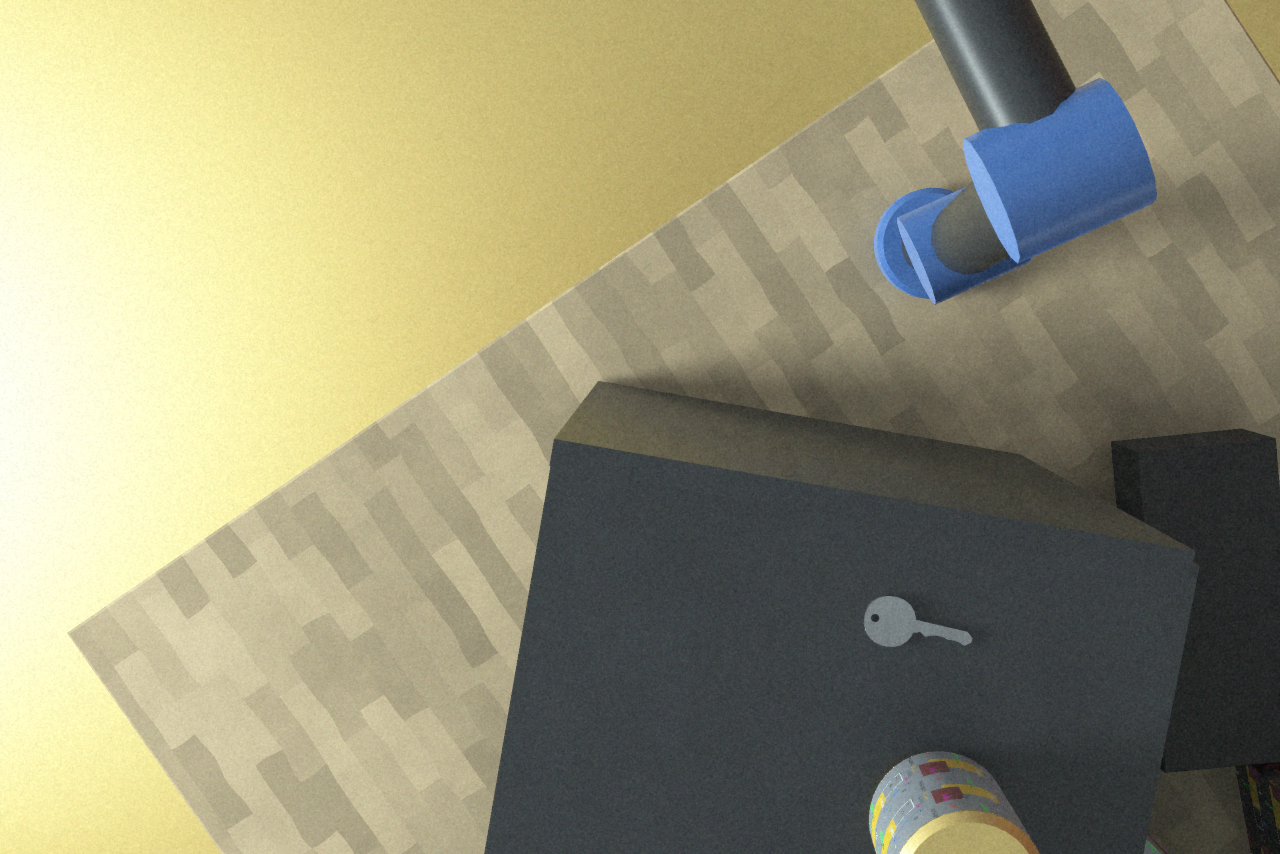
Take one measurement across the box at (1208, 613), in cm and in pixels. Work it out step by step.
Actual size ≈ 22.9 cm
Edges: (1192, 433), (1222, 767)
Size in the image = sqrt((1222 - 1192)^2 + (767 - 433)^2) = 335 px
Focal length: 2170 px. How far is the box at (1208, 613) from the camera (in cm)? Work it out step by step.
Distance = focal length * actual size / size in the image = 2170 * 22.9 / 335 = 148.3 cm
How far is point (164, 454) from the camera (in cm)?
241.0
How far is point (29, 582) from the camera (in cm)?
242.4
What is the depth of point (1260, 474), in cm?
146.6
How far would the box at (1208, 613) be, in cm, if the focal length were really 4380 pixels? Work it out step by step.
Distance = focal length * actual size / size in the image = 4380 * 22.9 / 335 = 299.4 cm
